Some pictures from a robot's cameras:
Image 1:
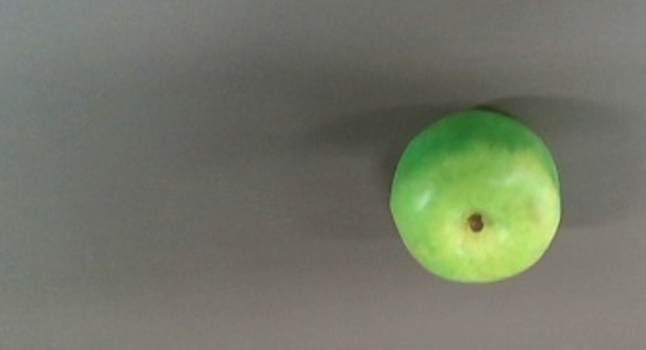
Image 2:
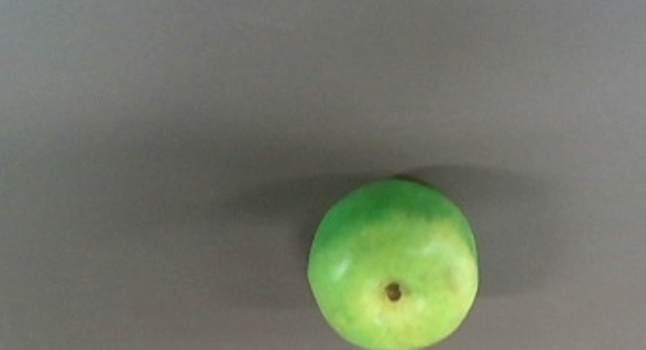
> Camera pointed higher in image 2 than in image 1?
Yes
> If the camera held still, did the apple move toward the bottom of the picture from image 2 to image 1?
No
